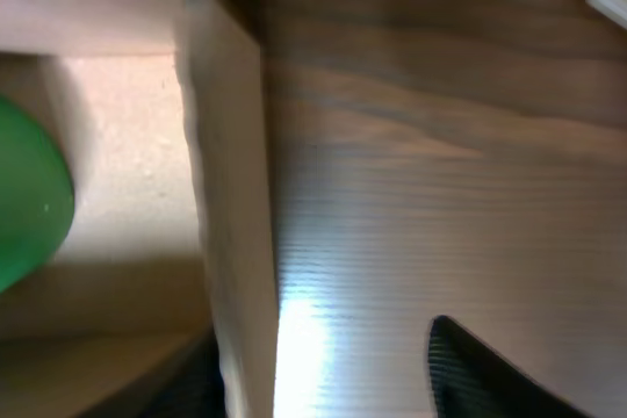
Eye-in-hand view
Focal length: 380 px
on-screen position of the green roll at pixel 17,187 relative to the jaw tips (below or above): above
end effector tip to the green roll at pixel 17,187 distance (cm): 12.8
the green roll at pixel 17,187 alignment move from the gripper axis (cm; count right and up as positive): (-11.4, 2.1)
